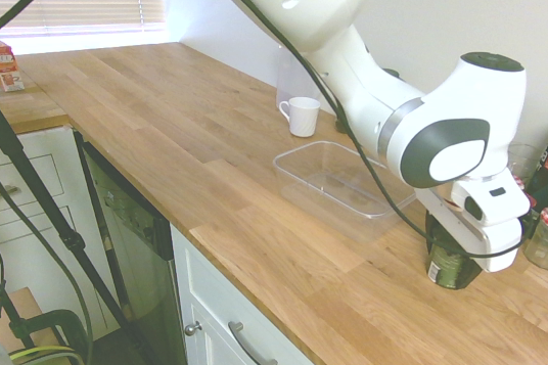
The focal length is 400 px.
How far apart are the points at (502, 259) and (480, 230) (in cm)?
4.5
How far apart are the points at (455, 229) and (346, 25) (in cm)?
36.7
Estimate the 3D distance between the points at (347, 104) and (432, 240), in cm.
29.8
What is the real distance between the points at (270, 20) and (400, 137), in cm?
19.4
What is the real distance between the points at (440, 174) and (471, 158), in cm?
3.9
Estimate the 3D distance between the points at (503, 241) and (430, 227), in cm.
17.0
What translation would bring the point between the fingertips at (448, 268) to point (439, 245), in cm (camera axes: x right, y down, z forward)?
-0.9, -3.7, 1.9
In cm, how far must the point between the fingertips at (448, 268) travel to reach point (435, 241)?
4.9
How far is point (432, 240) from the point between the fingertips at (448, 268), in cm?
5.2
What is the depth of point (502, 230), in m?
0.493
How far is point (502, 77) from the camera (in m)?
0.412
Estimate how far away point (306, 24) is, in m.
0.288
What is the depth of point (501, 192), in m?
0.492
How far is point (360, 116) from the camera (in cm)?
48.7
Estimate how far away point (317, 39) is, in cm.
30.3
